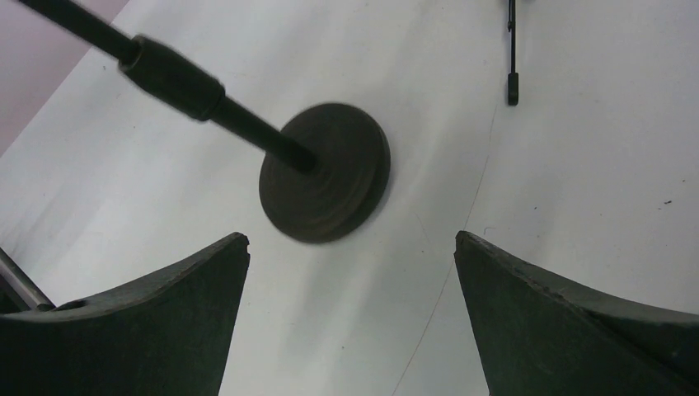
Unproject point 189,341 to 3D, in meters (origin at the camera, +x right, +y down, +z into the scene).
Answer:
(-0.044, 0.039, 0.096)

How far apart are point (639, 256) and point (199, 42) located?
519mm

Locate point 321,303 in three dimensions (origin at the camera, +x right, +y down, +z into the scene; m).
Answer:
(-0.023, 0.076, 0.261)

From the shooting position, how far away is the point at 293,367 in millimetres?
249

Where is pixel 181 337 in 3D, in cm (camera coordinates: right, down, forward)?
(-4.5, 3.6, 9.2)

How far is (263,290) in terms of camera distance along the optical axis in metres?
0.282

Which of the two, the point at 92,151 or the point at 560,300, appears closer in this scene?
the point at 560,300

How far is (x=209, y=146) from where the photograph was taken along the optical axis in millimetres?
376

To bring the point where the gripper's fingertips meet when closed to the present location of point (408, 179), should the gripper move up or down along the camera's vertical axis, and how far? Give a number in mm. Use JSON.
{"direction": "up", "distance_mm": 33}

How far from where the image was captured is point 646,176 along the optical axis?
0.219m

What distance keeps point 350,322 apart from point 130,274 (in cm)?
23.4

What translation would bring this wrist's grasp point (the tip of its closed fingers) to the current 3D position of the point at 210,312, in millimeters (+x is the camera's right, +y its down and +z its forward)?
(-44, 18, -40)

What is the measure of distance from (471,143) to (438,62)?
92mm

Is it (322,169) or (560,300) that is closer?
(560,300)

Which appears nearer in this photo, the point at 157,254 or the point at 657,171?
the point at 657,171

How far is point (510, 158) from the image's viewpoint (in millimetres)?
255

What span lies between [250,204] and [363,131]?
0.128 m

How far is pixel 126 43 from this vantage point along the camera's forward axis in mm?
147

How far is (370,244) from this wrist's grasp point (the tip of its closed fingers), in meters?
0.118

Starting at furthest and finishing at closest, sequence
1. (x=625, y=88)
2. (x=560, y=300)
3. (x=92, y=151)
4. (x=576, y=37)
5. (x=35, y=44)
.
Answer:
(x=35, y=44)
(x=92, y=151)
(x=576, y=37)
(x=625, y=88)
(x=560, y=300)

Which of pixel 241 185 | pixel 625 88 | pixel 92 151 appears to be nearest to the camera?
pixel 625 88

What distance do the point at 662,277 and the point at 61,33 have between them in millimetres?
837

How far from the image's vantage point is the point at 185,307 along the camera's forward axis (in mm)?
94

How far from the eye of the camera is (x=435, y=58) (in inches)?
12.53

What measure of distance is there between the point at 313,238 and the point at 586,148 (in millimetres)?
202

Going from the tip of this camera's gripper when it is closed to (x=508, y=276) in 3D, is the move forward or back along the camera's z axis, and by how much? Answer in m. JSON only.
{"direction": "back", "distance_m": 0.049}

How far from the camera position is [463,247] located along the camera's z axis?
14.2 cm
